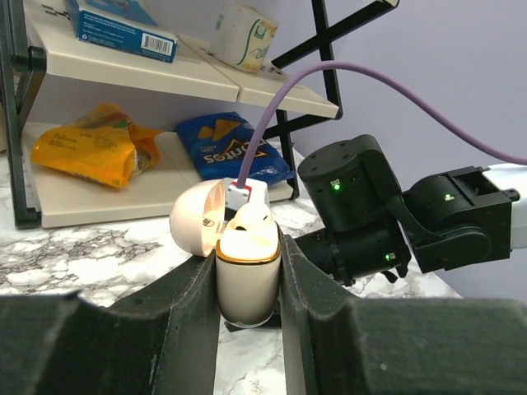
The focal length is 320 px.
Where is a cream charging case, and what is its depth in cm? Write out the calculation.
Location: (248, 247)
Edge pixels: (195, 184), (274, 306)
Apparent size = sqrt((274 - 195)**2 + (306 - 184)**2) = 145 px
Real size ~ 5.1 cm
Depth = focal length * real size / apparent size = 320 * 5.1 / 145 = 11.3 cm
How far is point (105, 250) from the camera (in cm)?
43.4
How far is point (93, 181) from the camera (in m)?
0.490
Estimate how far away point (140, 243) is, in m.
0.468
